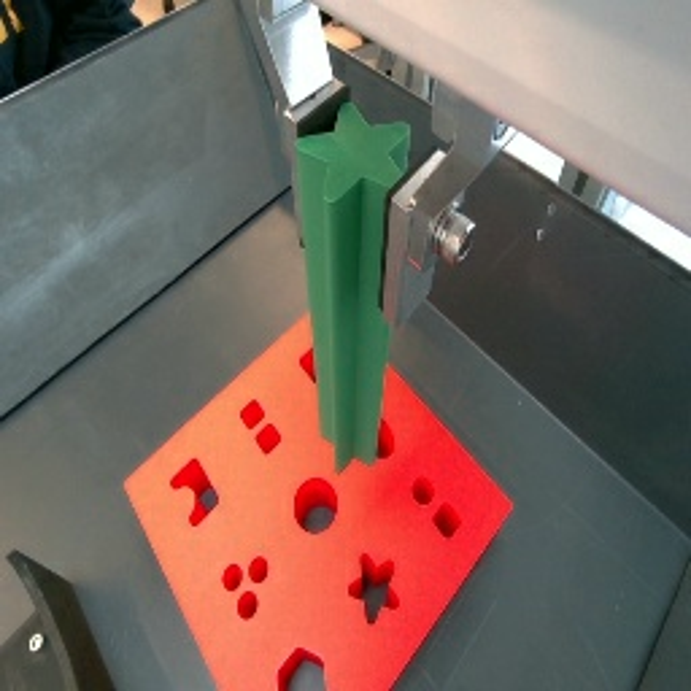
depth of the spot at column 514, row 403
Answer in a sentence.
The spot at column 514, row 403 sits about 43.0 cm away.

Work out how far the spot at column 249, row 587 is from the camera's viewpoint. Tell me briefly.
Roughly 31.3 cm.

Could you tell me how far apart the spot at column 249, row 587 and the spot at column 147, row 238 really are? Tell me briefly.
Looks like 34.0 cm.

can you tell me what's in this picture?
a metal gripper is holding a long green star-shaped peg above a red board with variously shaped holes, inside a grey bin.

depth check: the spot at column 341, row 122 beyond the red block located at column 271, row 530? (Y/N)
N.

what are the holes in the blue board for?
the board with the holes is actually red, not blue, and the holes look like they're for fitting shaped pieces into.

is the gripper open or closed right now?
closed around an object

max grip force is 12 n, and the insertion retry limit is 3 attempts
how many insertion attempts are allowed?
the retry limit is 3 attempts.

